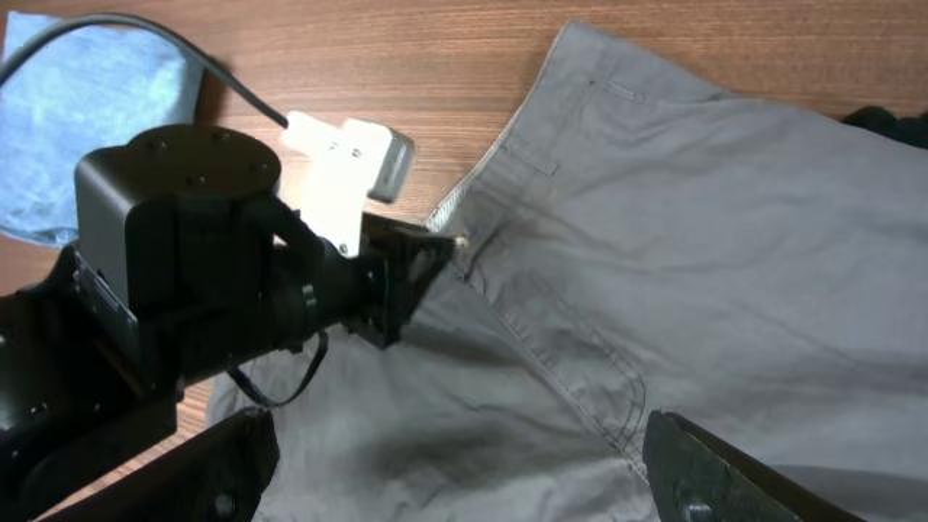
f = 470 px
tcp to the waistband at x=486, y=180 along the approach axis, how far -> Around 12 in
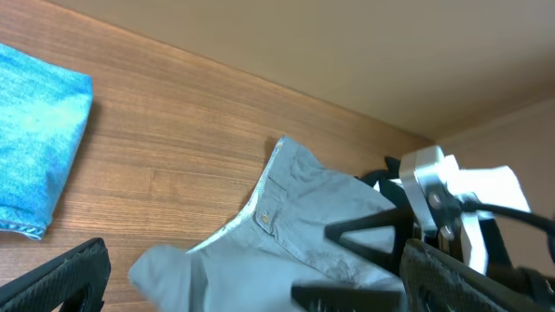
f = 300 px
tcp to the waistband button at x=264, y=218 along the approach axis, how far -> Around 14 in
